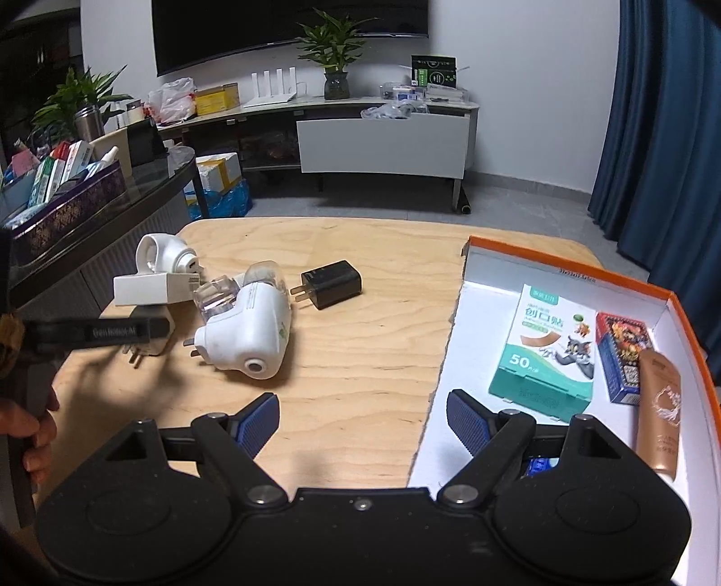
To grasp the black charger, what opening width is needed?
38 mm.
how long is the thing, the black charger
65 mm.
For this photo, is the red card box located at [623, 355] or the orange-rimmed tray closer to the camera?
The red card box.
For the TV cabinet and the teal plaster box located at [549, 342], whose distance to the camera is larger?
The TV cabinet.
